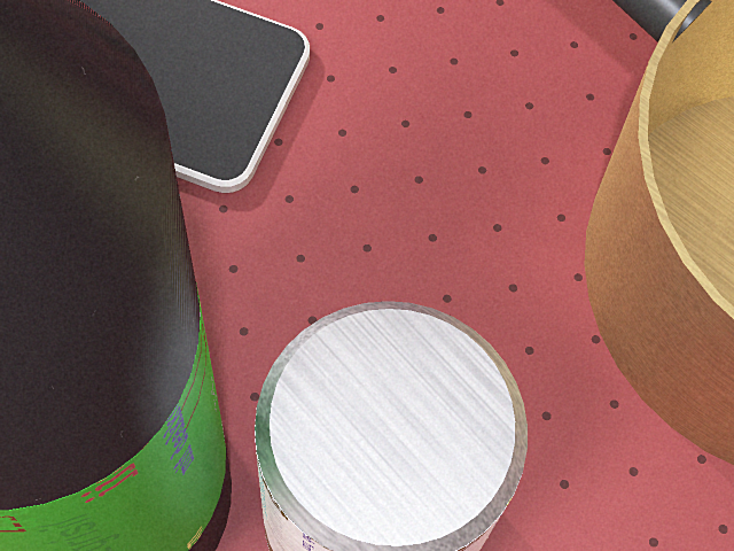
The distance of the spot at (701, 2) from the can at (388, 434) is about 7 inches.
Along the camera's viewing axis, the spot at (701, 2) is 17 inches out.
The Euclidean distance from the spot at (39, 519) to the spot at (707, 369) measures 9 inches.
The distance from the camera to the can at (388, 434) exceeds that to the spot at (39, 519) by 2 inches.
